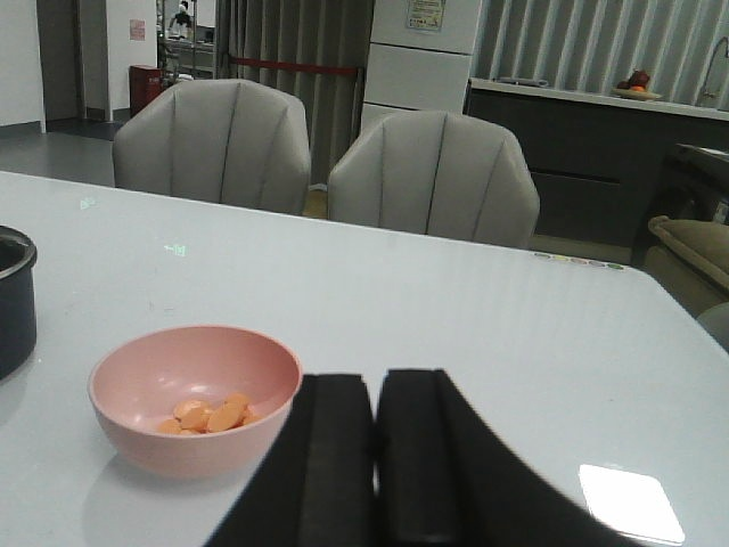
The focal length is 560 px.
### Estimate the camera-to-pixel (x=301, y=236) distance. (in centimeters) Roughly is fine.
Roughly 84 centimeters.

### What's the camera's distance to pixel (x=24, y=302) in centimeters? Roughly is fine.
Roughly 43 centimeters.

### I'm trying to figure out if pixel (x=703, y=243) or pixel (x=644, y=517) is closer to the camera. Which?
Pixel (x=644, y=517).

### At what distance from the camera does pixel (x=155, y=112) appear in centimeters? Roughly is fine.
Roughly 135 centimeters.

